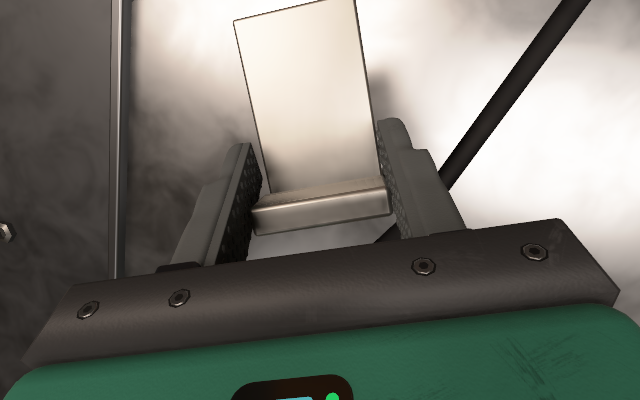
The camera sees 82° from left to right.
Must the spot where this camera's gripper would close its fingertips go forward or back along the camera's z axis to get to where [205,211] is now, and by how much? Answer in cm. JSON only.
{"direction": "back", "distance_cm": 4.1}

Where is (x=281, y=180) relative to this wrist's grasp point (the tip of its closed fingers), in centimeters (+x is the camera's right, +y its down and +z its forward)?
(-1.7, 1.3, 1.0)

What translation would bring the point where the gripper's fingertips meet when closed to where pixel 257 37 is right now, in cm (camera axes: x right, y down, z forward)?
(-2.6, -4.9, -0.4)

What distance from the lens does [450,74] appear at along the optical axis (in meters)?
0.264

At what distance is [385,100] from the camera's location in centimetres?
27.9

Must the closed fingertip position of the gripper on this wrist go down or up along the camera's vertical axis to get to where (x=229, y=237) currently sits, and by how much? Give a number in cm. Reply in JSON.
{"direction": "down", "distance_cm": 3.4}

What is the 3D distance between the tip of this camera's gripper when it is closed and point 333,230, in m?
0.159

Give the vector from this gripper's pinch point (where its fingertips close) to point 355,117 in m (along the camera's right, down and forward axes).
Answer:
(0.017, -0.015, 0.000)

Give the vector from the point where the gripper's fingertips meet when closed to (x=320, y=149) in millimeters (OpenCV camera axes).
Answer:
(2, -1, 5)

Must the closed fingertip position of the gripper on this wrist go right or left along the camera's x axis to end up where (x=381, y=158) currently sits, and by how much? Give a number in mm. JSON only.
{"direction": "right", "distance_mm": 27}

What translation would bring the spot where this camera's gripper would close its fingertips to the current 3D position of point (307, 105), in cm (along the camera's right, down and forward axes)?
(-0.4, -2.0, 0.1)

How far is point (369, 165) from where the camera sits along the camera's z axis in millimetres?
168

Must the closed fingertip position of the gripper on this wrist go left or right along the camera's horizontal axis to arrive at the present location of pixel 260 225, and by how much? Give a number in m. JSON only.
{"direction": "left", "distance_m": 0.021}

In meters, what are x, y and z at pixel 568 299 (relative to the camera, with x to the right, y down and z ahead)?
(0.042, 0.017, 0.062)

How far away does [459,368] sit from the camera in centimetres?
5.4

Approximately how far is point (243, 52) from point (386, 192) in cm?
9.0

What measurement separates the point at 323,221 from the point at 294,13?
9.0 centimetres

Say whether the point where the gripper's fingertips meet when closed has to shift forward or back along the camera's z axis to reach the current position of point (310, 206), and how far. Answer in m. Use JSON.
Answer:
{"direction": "back", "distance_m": 0.027}

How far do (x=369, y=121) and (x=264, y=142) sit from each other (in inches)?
1.92

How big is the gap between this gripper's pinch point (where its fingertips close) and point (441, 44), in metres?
0.158
